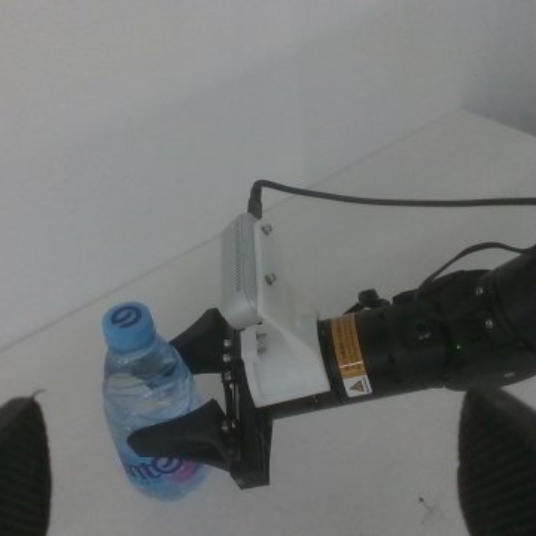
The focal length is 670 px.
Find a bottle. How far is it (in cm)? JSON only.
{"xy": [149, 392], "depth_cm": 43.6}
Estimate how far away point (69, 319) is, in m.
0.685
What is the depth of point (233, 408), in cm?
41.9
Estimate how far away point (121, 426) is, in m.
0.451
